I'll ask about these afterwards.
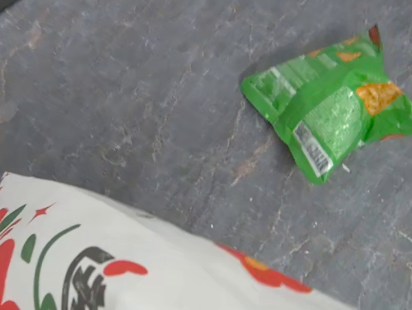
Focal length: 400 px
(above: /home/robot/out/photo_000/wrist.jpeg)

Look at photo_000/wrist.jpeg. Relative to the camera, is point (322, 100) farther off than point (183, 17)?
Nope.
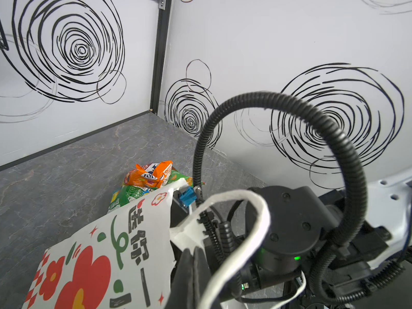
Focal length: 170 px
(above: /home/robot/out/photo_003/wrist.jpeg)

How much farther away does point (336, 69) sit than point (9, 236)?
0.194 m.
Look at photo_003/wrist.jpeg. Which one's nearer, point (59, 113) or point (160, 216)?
Point (160, 216).
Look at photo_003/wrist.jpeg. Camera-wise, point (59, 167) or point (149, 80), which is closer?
Point (59, 167).
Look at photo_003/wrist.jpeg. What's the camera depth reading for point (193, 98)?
0.750 m.
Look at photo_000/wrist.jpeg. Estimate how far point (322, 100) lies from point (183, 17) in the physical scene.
0.184 m.
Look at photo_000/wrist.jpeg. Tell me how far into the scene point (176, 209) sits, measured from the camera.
0.401 m.
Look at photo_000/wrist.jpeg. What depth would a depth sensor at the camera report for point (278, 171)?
0.430 m.
